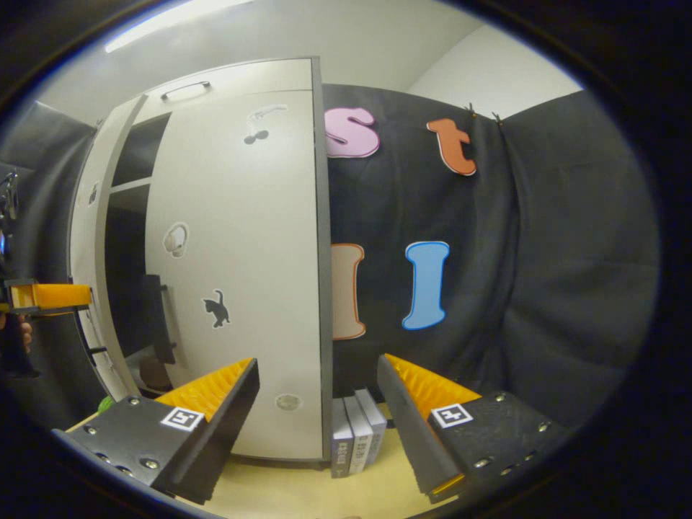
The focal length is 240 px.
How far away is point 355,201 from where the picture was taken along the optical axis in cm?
61.9

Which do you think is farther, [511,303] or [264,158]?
[511,303]

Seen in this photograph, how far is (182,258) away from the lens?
256 mm

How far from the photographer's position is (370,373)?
65.9 cm

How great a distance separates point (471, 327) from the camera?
2.233 feet

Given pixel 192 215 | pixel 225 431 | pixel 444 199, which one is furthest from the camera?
pixel 444 199

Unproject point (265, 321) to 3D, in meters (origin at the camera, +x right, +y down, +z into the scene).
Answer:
(-0.104, 0.094, 0.280)

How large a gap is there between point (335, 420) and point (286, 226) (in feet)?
1.41

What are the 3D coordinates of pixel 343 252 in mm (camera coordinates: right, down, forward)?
(-6, -21, 626)

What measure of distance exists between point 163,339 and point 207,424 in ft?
0.89

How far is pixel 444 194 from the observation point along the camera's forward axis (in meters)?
0.65

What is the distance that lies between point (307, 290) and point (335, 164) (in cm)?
47.5

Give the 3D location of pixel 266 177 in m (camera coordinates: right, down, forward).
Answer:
(-0.103, -0.125, 0.276)

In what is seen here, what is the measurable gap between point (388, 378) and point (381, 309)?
54.1cm

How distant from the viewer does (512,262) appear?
2.163 feet

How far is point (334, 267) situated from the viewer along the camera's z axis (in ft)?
2.05

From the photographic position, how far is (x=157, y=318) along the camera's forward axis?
0.23 metres

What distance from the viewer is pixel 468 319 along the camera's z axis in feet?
2.22

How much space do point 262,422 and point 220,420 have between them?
32.8cm

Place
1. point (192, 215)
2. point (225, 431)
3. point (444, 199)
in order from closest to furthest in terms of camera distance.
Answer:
1. point (225, 431)
2. point (192, 215)
3. point (444, 199)

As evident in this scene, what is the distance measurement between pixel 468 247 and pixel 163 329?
2.597 ft

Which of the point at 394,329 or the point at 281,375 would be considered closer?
the point at 281,375

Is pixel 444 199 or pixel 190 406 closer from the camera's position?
pixel 190 406
